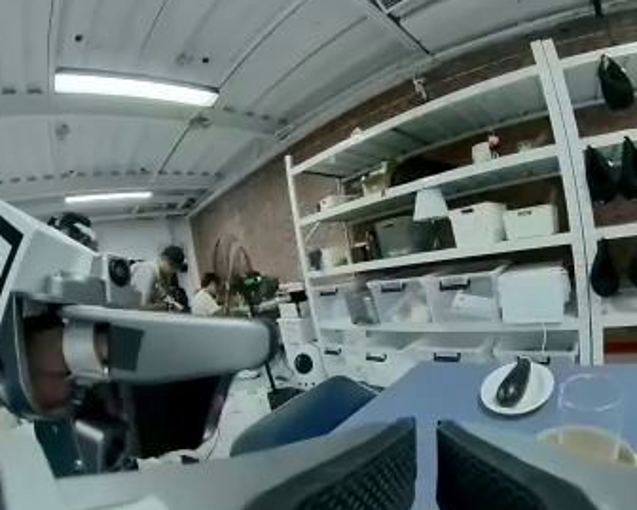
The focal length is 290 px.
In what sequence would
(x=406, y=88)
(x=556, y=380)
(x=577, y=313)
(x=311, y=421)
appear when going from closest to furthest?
1. (x=556, y=380)
2. (x=311, y=421)
3. (x=577, y=313)
4. (x=406, y=88)

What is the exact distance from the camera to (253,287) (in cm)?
232.7

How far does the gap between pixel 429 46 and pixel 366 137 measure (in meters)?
0.903

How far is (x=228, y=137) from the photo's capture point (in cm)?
376.1

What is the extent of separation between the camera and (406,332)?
5.782 feet

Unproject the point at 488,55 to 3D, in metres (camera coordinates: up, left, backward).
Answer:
(1.508, -1.098, -1.633)

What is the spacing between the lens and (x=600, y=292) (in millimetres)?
803

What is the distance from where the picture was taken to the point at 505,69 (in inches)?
61.28

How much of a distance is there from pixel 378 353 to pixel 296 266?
6.449 ft

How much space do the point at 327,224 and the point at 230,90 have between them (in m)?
1.618

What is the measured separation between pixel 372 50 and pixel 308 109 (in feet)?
3.764

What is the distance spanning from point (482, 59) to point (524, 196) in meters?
1.096

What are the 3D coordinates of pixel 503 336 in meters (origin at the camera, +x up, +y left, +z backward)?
(-0.430, -0.945, -1.245)

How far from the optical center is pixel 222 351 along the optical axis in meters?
0.128

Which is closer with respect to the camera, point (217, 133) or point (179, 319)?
point (179, 319)

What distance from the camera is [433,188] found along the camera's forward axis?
58.18 inches

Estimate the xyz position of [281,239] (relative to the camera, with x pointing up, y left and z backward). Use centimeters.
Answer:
(18.6, 45.5, -369.9)

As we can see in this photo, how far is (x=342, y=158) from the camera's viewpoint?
212.1cm

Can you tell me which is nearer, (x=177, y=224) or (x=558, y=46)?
(x=558, y=46)

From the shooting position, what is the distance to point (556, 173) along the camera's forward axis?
1.338 meters

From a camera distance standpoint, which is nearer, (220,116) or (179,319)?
(179,319)

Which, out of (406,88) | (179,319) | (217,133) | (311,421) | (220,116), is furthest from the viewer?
(217,133)

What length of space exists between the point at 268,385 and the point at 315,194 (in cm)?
193.3
